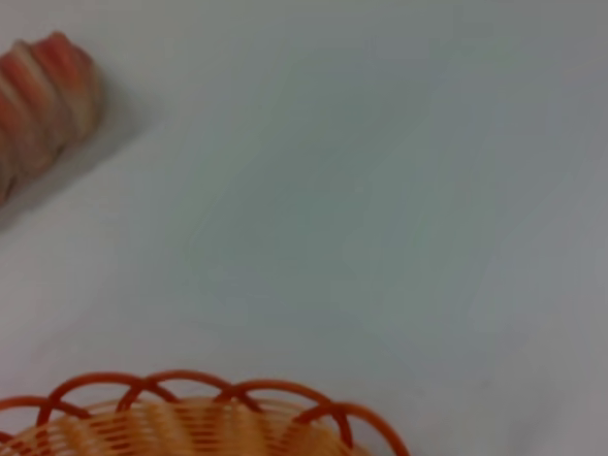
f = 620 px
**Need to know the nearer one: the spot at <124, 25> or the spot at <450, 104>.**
That would be the spot at <450, 104>.

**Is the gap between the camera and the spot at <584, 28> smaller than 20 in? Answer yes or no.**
yes

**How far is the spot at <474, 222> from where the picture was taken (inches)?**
The depth is 10.7 in.

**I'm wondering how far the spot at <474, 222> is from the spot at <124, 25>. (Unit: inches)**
About 8.9 in, straight-line.

